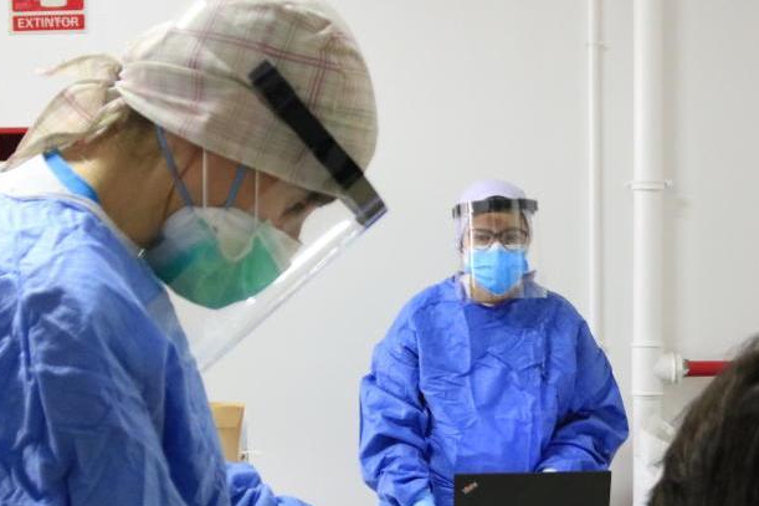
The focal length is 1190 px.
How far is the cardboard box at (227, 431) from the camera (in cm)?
280.5
